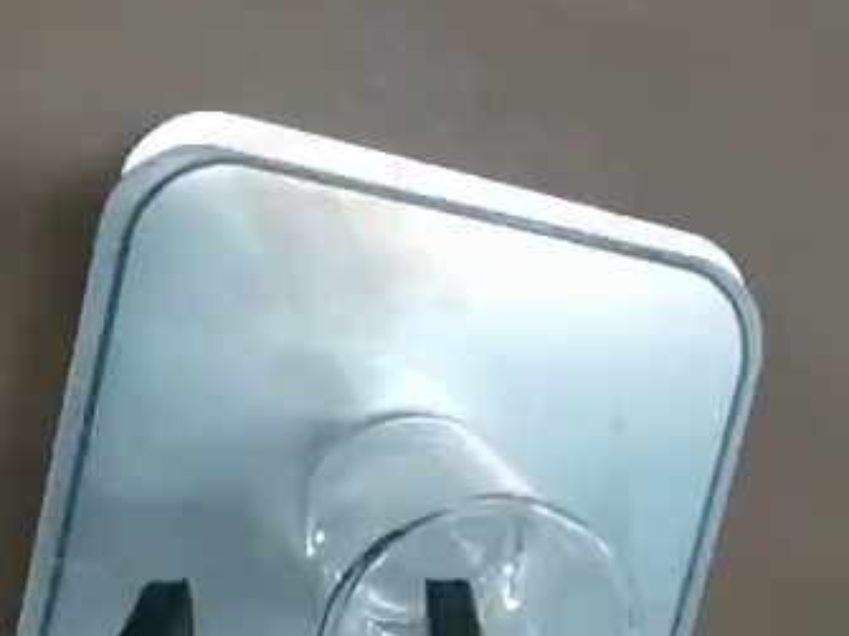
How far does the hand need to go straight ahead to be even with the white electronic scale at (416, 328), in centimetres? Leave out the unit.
4.8
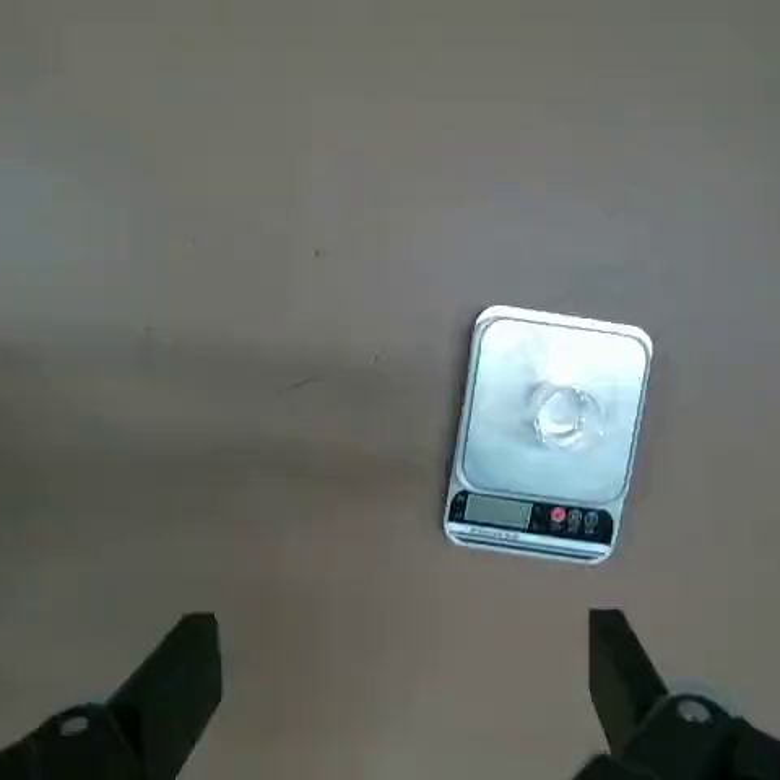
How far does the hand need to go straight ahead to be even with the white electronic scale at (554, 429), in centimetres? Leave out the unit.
34.4
